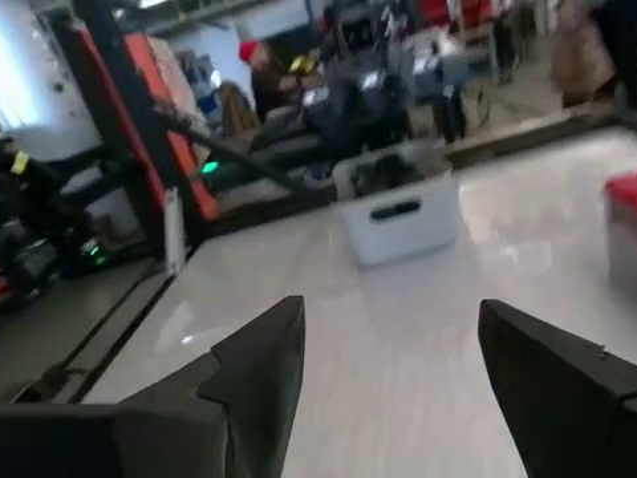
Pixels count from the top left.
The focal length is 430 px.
Along the camera's viewing axis, the surface at (394, 433) is 277 millimeters out.
Along the camera's viewing axis, the surface at (227, 247) is 741 millimeters out.
Along the camera's viewing axis, the surface at (466, 178) is 667 millimeters out.
Along the camera's viewing axis, the surface at (287, 335) is 85 millimeters out.
Along the camera's viewing axis, the surface at (491, 458) is 237 millimeters out.
